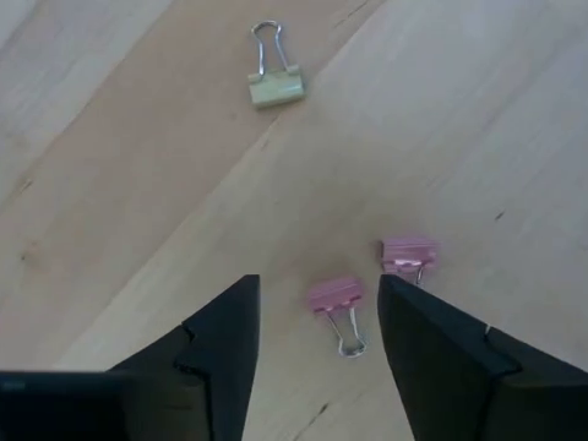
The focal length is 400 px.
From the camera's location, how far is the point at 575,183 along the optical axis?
0.389ft

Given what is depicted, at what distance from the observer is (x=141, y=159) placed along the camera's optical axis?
0.12m

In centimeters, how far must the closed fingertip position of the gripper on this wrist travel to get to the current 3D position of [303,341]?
2.2

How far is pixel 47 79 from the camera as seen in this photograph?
119 millimetres

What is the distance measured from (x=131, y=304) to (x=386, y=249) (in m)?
0.08

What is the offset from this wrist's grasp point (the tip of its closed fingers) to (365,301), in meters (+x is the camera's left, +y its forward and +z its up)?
(-0.017, 0.012, -0.005)

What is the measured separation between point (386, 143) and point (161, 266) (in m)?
0.08

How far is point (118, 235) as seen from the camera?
0.399 feet

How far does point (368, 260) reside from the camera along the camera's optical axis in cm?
12.1

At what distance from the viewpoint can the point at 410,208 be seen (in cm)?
12.0

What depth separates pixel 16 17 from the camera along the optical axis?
0.12 meters

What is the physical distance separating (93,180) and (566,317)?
15.0cm

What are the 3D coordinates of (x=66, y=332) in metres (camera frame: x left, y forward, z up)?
(0.074, 0.124, -0.036)

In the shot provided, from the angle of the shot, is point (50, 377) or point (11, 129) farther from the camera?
point (11, 129)

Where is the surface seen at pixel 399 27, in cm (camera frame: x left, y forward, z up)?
(-3.1, 11.6, 5.6)

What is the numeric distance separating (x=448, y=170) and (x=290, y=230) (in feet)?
0.16

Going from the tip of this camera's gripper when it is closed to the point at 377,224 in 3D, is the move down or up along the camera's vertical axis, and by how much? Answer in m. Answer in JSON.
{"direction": "up", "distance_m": 0.019}

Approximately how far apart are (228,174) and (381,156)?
4.6cm

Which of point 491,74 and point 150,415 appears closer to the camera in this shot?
point 150,415

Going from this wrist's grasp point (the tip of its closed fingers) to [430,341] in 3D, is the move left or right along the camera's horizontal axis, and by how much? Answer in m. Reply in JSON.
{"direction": "right", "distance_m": 0.020}

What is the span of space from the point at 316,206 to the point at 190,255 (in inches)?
1.64

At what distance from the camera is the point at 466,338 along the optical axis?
70 millimetres

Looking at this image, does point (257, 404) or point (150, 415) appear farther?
point (257, 404)

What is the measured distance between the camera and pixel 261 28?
11.7 cm

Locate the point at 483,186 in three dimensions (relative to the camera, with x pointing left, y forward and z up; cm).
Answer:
(-5.5, 11.9, 1.0)
